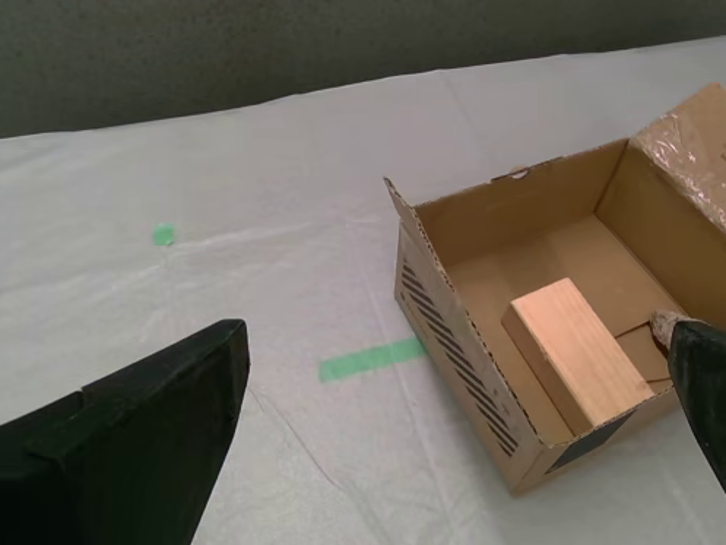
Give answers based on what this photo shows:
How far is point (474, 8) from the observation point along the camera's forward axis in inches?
35.56

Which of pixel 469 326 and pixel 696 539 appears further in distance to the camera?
pixel 696 539

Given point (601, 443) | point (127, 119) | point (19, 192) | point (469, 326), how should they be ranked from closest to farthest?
1. point (469, 326)
2. point (601, 443)
3. point (19, 192)
4. point (127, 119)

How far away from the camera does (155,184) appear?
0.593 metres

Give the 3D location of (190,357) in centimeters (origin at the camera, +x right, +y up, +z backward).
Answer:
(-2.6, -1.3, -8.9)

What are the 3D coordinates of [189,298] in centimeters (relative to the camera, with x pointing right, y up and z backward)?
(-15.0, -2.2, -51.2)

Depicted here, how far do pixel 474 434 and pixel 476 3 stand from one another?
0.730m

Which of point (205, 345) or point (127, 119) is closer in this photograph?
point (205, 345)

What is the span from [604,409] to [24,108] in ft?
2.879

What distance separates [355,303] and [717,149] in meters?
0.323

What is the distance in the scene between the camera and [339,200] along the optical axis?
1.917 feet

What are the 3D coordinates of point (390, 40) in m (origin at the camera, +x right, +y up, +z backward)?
(0.046, 0.377, -0.916)

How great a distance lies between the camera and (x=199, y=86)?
0.902 metres

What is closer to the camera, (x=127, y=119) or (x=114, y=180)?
(x=114, y=180)

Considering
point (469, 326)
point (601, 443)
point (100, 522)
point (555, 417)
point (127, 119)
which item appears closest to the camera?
point (100, 522)

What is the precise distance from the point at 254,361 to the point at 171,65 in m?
0.577

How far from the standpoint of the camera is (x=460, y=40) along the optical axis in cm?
94.3

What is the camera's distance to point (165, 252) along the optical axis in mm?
542

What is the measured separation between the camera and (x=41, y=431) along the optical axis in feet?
0.219

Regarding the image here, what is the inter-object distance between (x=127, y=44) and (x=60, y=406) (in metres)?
0.876

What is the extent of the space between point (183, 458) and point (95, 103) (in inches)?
36.47

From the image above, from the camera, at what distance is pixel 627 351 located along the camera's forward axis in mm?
474

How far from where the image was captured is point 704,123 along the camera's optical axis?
438 millimetres
